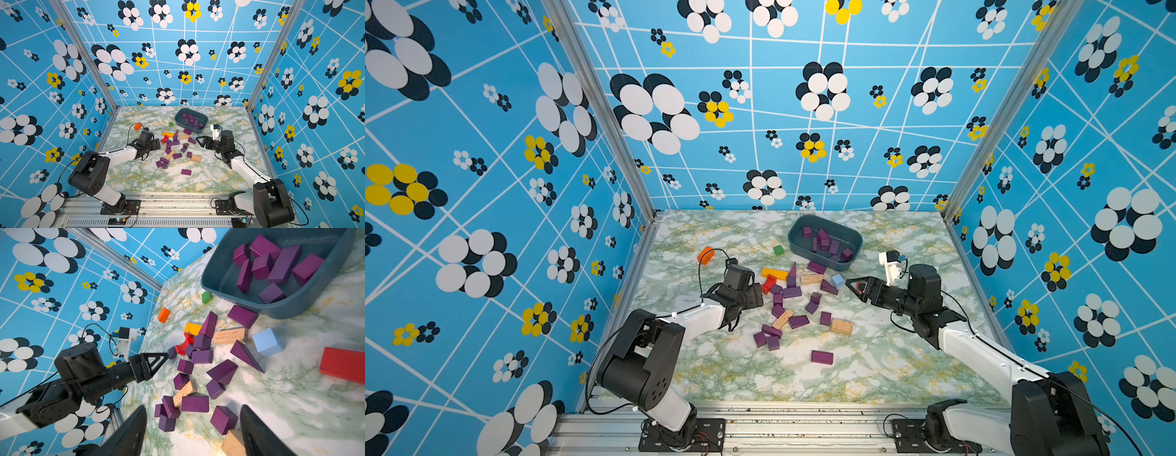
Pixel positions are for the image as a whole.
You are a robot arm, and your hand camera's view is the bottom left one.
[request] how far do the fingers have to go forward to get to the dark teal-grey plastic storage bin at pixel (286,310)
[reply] ~11.6 cm.
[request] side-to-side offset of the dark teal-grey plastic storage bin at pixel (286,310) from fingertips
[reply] Right by 13.4 cm.
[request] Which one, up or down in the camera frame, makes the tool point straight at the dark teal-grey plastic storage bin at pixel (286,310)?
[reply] Up.
